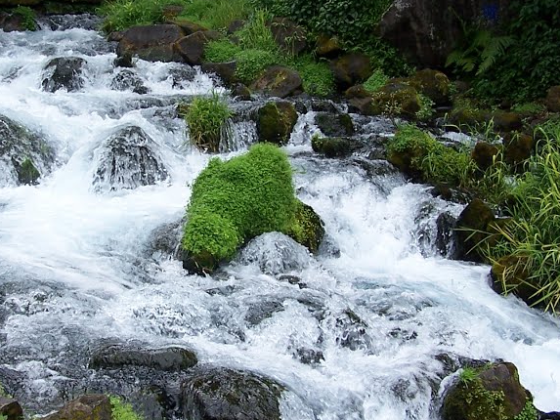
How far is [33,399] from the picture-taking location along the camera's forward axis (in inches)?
194

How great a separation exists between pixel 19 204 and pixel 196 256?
2.99m

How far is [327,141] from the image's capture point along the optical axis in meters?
10.5

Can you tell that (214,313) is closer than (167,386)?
No

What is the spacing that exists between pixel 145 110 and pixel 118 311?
18.7ft

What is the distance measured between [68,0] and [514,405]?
18138 millimetres

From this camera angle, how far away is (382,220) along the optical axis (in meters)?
9.09

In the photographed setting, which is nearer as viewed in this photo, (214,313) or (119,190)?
(214,313)

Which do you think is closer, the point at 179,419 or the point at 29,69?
the point at 179,419

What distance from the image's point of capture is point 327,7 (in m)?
14.6

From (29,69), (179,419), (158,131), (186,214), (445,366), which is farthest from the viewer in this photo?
(29,69)

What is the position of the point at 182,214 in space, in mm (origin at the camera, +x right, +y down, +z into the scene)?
(-1172, 53, 8576)

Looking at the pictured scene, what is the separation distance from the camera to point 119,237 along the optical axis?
8100 mm

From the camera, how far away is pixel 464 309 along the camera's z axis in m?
7.16

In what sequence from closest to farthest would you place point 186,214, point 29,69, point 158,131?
point 186,214 < point 158,131 < point 29,69

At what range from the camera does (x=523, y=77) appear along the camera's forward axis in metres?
12.8

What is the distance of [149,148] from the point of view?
10158mm

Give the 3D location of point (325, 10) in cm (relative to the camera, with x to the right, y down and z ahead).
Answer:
(91, -402, 1460)

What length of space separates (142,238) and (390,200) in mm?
3217

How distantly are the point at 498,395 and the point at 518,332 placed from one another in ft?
5.24

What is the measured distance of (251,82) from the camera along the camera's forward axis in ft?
44.2

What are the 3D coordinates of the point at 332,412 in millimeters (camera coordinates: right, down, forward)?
(374, 1474, 5381)

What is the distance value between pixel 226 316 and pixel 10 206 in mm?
3889
